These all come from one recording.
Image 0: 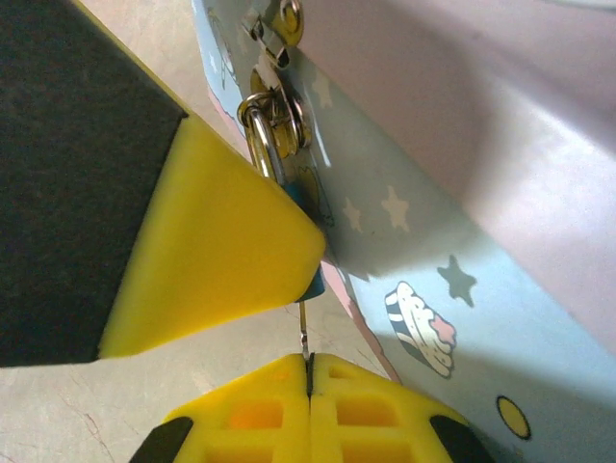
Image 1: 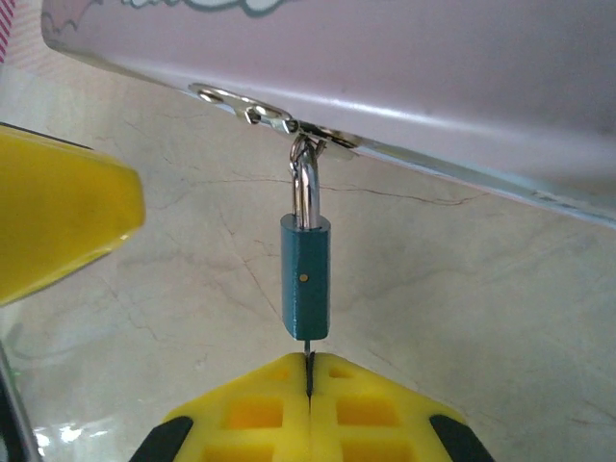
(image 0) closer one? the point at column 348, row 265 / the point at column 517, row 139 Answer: the point at column 517, row 139
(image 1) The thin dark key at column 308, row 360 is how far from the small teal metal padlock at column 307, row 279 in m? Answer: about 0.020 metres
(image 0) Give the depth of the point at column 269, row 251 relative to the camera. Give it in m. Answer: about 0.064 metres
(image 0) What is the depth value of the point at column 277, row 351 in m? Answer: about 0.172 metres
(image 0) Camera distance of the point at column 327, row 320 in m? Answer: about 0.168 metres
